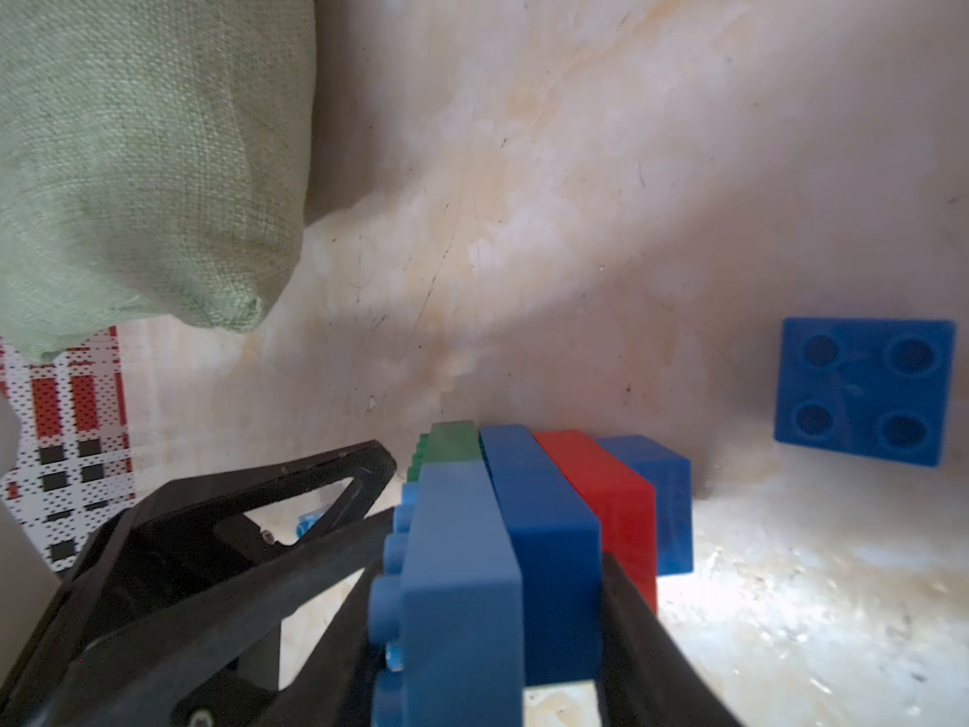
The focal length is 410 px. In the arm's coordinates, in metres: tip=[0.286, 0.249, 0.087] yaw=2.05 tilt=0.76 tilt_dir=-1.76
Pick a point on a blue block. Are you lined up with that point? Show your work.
Blue block: at (547, 523)
Where the gripper would land, going straight down: (613, 494)
Offset right in the image ≈ 0.016 m, after correcting for the viewing angle (in raw pixels, the point is left of the landing spot)
Offset up in the image ≈ 0.020 m, after correcting for the viewing angle (in raw pixels, the point is below the landing spot)
Image right, in the arm's axes = (cos(yaw), sin(yaw)) = (cos(2.05), sin(2.05)) = (-0.461, 0.887)
Image up, in the arm's axes = (-sin(yaw), cos(yaw)) = (-0.887, -0.461)
Move = offset right * image right + offset up * image up = 0.016 * (-0.461, 0.887) + 0.020 * (-0.887, -0.461) = (-0.025, 0.005) m
Target = tip + move = (0.286, 0.249) + (-0.025, 0.005) = (0.261, 0.254) m
Distance to move = sqrt((-0.025)^2 + 0.005^2) = 0.025 m
Lined up (within 0.02 m)? 0.025 >= 0.02, so no
